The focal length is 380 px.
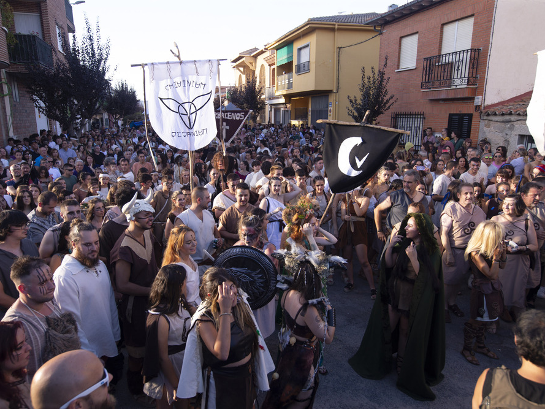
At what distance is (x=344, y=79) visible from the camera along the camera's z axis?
24745mm

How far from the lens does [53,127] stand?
21723mm

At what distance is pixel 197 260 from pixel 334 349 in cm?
193

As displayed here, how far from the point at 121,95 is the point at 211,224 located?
41533 mm

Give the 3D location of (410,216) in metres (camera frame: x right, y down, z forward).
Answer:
(1.34, 0.11, 3.68)

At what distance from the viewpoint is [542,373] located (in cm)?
201

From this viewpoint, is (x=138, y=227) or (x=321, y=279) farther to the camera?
(x=138, y=227)

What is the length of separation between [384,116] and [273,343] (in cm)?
1625

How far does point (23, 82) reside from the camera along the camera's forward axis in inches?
669

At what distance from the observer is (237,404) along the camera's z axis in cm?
259

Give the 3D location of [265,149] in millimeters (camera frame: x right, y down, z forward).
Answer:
(-246, -1806, 12310)

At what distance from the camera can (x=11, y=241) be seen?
3.33 meters

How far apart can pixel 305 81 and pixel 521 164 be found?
19960mm

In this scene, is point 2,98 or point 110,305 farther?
point 2,98

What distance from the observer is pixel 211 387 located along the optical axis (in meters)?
2.57

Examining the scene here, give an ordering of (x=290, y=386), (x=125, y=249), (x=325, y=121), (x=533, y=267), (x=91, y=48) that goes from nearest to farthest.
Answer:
(x=290, y=386) → (x=125, y=249) → (x=325, y=121) → (x=533, y=267) → (x=91, y=48)

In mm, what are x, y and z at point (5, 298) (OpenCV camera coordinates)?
(-2186, 767, 3029)

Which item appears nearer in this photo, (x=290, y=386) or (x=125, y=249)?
(x=290, y=386)

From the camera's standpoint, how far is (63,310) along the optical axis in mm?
2929

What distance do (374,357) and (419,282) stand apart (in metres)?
0.98

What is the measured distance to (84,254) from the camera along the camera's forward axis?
3097 mm

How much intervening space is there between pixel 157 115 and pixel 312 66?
2165 centimetres

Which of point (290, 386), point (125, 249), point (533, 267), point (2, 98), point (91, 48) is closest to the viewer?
point (290, 386)
